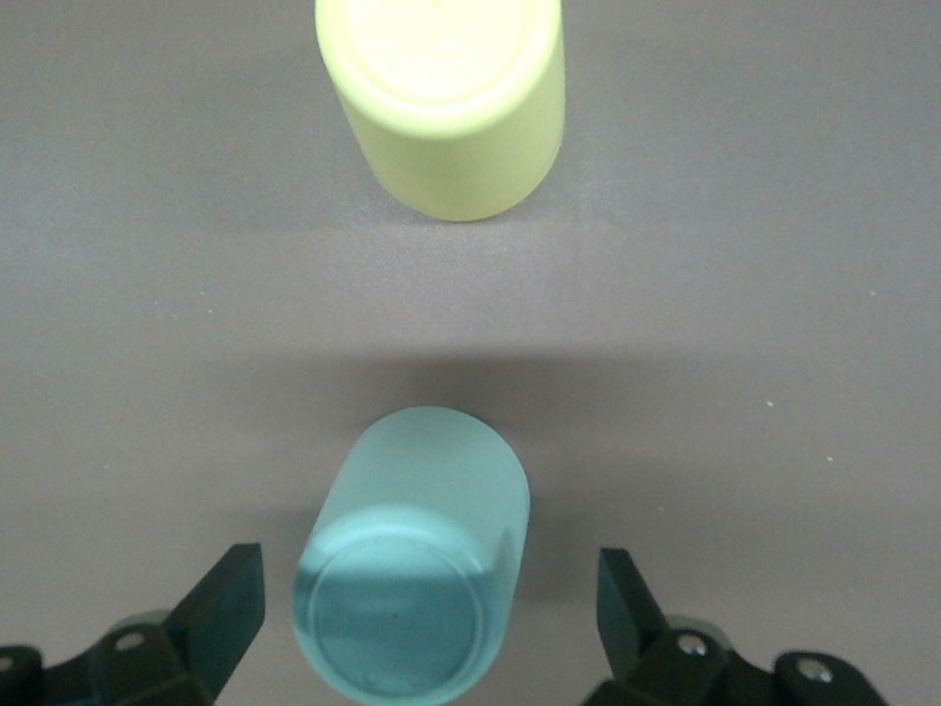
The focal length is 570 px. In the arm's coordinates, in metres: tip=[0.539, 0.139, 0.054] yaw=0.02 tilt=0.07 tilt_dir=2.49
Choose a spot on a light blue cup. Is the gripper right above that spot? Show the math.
Light blue cup: at (413, 552)
Where the gripper would land: (436, 562)
Gap right in the image ~ -0.002 m
Gap up in the image ~ 0.015 m
Image right, in the arm's axes = (cos(yaw), sin(yaw)) = (cos(0.02), sin(0.02)) = (1.000, 0.020)
Image up, in the arm's axes = (-sin(yaw), cos(yaw)) = (-0.020, 1.000)
Move = gap right * image right + gap up * image up = -0.002 * (1.000, 0.020) + 0.015 * (-0.020, 1.000) = (-0.002, 0.015) m
Target = tip + move = (0.539, 0.139) + (-0.002, 0.015) = (0.537, 0.154) m
Distance to move = sqrt((-0.002)**2 + 0.015**2) = 0.015 m
Lined up (within 0.02 m)? 0.015 < 0.02, so yes
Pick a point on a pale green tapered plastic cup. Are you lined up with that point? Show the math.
Pale green tapered plastic cup: at (449, 84)
Where the gripper would land: (436, 562)
Gap right in the image ~ 0.007 m
Gap up in the image ~ 0.123 m
Image right, in the arm's axes = (cos(yaw), sin(yaw)) = (cos(0.02), sin(0.02)) = (1.000, 0.020)
Image up, in the arm's axes = (-sin(yaw), cos(yaw)) = (-0.020, 1.000)
Move = gap right * image right + gap up * image up = 0.007 * (1.000, 0.020) + 0.123 * (-0.020, 1.000) = (0.005, 0.123) m
Target = tip + move = (0.539, 0.139) + (0.005, 0.123) = (0.544, 0.262) m
Distance to move = sqrt(0.005**2 + 0.123**2) = 0.123 m
Lined up (within 0.02 m)? 0.123 >= 0.02, so no
